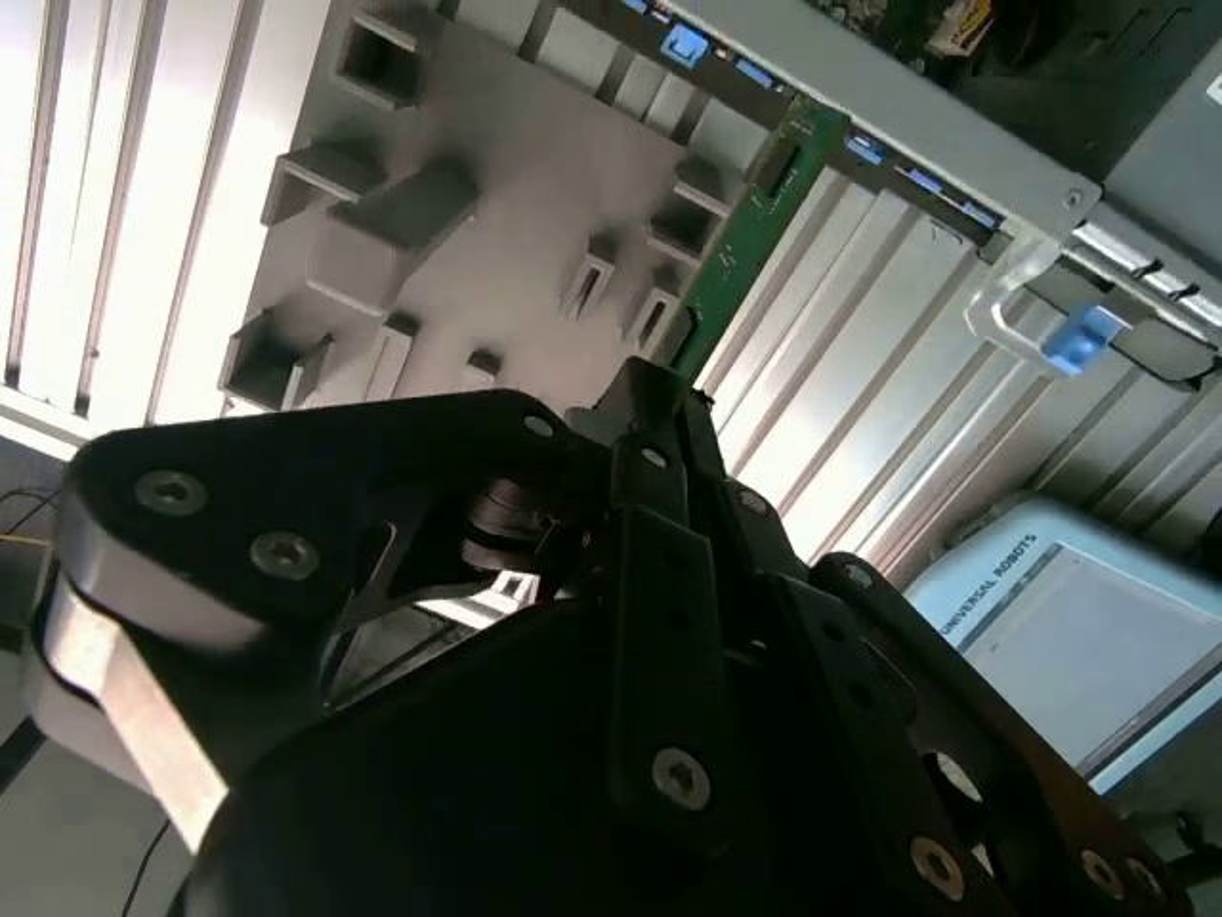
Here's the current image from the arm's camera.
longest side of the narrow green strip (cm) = 6.3
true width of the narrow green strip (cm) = 1.3
